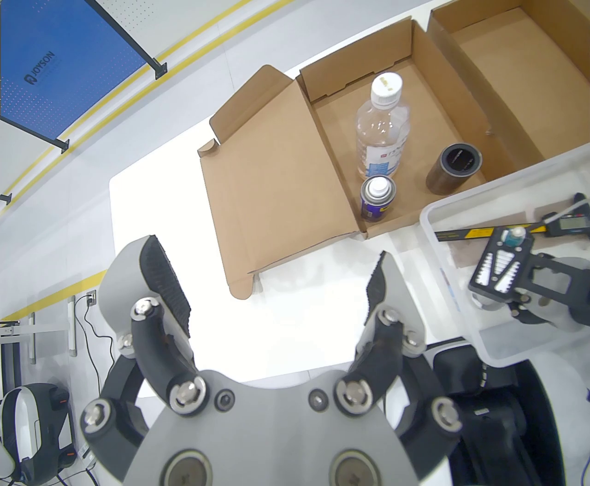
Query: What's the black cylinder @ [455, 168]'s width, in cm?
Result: 5.0 cm
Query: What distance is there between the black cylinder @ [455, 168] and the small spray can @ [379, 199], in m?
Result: 0.136 m
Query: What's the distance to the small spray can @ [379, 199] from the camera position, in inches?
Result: 11.2 in
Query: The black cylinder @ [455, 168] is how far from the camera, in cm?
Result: 30.4 cm
